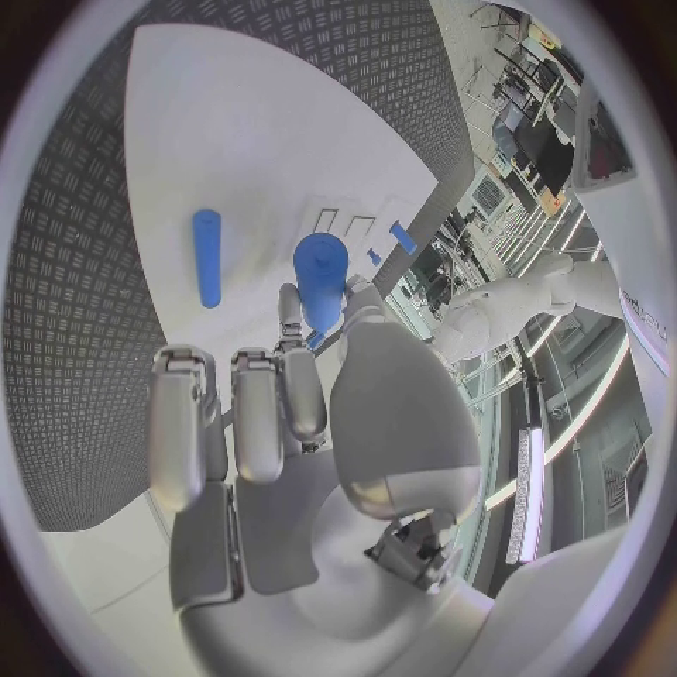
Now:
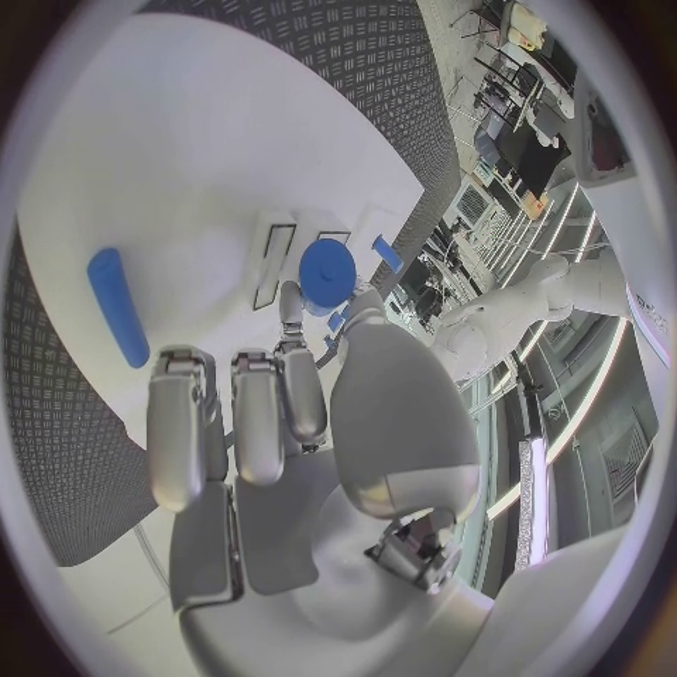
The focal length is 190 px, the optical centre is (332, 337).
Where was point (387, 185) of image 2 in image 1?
[405, 179]
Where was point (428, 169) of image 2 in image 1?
[441, 163]
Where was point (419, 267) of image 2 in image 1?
[431, 253]
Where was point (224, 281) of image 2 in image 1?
[279, 248]
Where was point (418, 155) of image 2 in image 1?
[432, 153]
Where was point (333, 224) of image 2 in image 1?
[362, 210]
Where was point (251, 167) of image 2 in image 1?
[310, 165]
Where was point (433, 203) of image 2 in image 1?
[447, 194]
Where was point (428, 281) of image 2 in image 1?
[440, 268]
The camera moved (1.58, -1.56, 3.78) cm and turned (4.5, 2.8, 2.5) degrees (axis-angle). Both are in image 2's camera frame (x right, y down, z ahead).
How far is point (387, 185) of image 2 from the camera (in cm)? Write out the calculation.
In image 1: (405, 179)
Lens distortion: too large to triangulate
Depth by eye: about 17.3 cm
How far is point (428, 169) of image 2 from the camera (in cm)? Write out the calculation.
In image 1: (441, 163)
Lens distortion: too large to triangulate
Depth by eye: about 21.9 cm
